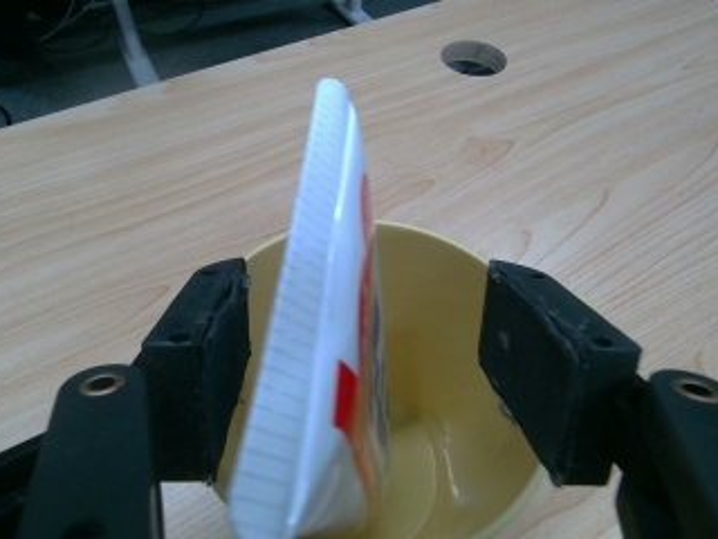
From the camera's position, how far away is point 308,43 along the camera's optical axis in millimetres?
378

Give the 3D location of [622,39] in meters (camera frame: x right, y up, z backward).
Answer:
(0.212, 0.186, -0.410)

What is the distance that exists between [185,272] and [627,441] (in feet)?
0.70

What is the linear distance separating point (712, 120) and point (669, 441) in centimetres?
37.4

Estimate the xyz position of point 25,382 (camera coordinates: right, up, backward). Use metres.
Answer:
(-0.147, -0.050, -0.200)

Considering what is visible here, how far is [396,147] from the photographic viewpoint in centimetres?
31.1

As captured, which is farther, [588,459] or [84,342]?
[84,342]

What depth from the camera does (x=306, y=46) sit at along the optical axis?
0.38 metres

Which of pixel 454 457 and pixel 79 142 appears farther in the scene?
pixel 79 142

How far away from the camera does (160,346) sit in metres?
0.07

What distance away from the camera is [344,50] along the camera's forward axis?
375mm

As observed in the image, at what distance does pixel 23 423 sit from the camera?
191mm

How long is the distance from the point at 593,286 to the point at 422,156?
123mm

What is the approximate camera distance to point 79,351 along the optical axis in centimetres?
21.1

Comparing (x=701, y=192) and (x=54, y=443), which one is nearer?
(x=54, y=443)

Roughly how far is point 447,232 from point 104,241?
186 mm

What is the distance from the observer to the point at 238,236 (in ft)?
0.85

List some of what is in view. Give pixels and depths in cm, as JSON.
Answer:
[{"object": "mug", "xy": [438, 326], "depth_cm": 15.6}]
